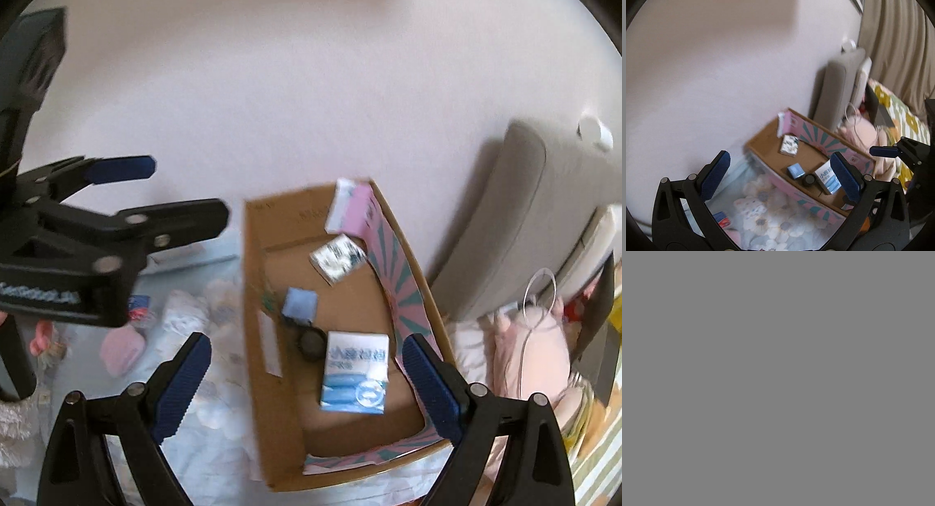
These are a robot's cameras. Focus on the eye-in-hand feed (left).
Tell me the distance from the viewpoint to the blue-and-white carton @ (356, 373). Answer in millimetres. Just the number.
224

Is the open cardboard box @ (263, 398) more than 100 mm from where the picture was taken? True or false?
true

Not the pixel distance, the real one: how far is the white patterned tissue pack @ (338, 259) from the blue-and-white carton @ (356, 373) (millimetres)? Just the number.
140

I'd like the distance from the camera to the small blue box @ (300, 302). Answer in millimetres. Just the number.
269

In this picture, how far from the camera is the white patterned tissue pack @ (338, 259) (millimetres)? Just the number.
310

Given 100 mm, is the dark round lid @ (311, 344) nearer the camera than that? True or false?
false

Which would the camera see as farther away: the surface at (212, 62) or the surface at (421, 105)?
surface at (421, 105)

